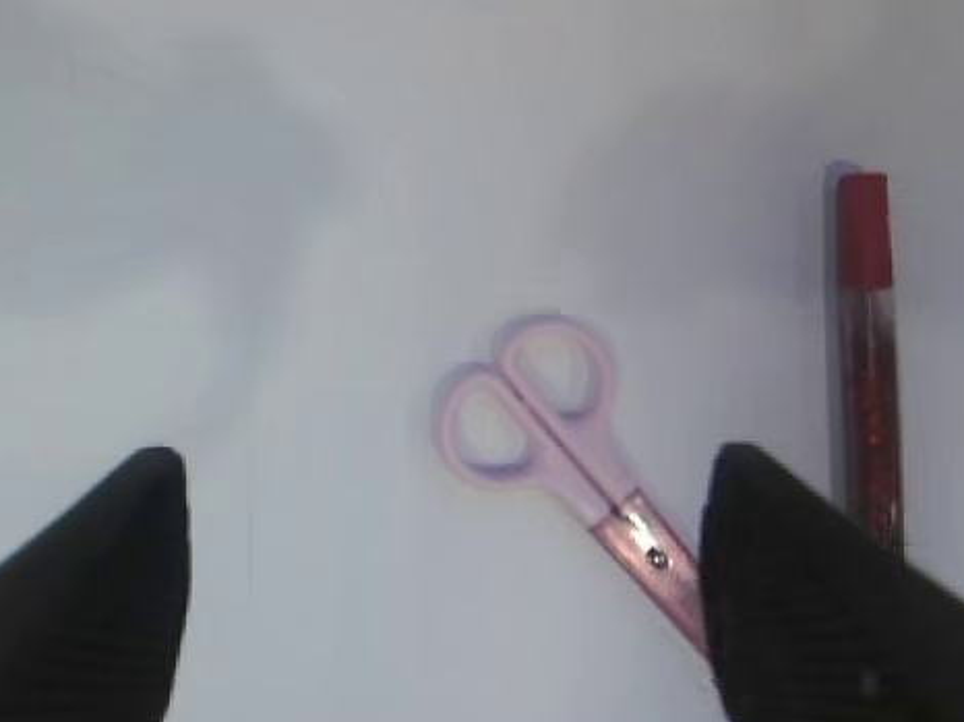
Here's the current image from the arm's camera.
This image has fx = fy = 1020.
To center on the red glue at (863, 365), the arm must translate right.
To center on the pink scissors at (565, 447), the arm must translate right.
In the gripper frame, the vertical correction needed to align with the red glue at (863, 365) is 5.8cm down.
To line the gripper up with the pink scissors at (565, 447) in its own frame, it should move 3.4cm right and 7.8cm down.
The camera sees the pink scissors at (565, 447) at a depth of 27.8cm.
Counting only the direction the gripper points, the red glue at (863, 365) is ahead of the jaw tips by 15.0cm.
